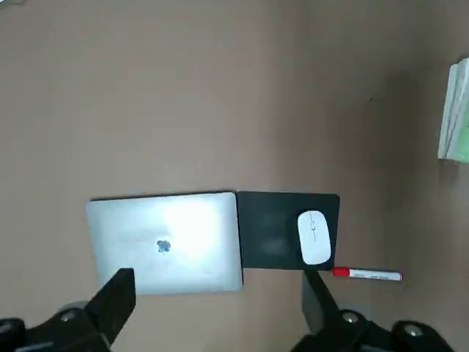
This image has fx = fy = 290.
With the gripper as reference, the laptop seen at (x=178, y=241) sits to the left.
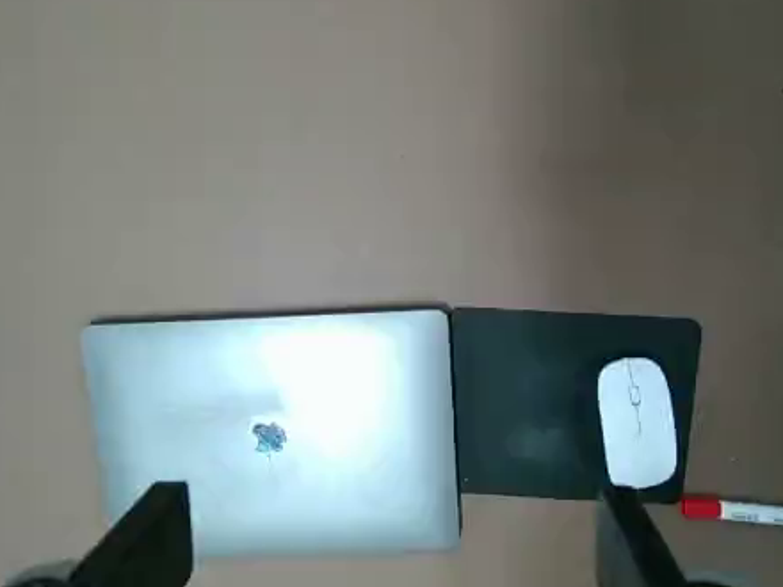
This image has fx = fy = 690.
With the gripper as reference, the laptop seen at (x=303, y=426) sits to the left.
